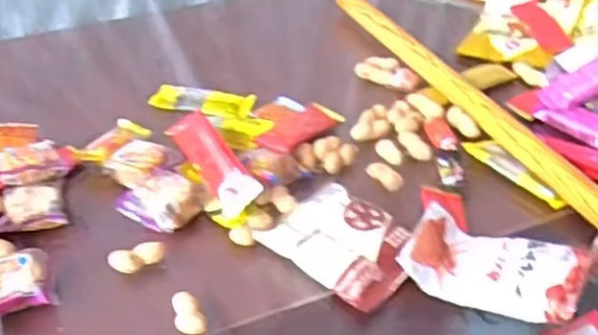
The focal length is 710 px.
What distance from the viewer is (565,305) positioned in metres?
0.441

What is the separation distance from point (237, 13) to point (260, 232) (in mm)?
641

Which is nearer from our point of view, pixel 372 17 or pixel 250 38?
pixel 372 17

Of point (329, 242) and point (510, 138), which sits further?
point (510, 138)

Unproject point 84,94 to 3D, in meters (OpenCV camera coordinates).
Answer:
(-0.328, -0.111, 1.075)

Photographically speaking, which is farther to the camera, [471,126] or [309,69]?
[309,69]

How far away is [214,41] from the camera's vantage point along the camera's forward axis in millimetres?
1098

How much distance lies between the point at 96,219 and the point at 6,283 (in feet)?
0.475

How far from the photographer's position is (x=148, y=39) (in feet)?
3.454

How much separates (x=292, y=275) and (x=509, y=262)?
15.2 centimetres

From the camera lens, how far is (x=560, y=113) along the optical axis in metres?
0.652

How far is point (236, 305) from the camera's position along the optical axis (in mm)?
501

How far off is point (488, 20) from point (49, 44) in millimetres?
603

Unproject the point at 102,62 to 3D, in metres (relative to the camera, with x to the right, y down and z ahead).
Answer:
(-0.293, -0.156, 1.053)

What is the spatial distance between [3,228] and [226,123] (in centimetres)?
20.2

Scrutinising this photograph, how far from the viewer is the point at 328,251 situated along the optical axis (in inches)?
19.86

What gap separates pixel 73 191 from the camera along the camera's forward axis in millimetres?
620

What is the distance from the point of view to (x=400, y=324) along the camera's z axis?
0.871 meters

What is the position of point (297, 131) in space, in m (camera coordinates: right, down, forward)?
(-0.001, -0.030, 0.606)

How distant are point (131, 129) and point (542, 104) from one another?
0.380 metres

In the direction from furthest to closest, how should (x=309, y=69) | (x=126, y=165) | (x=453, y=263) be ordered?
1. (x=309, y=69)
2. (x=126, y=165)
3. (x=453, y=263)

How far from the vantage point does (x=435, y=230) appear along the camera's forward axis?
515 mm

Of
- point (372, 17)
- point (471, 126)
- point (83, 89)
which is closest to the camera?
point (471, 126)
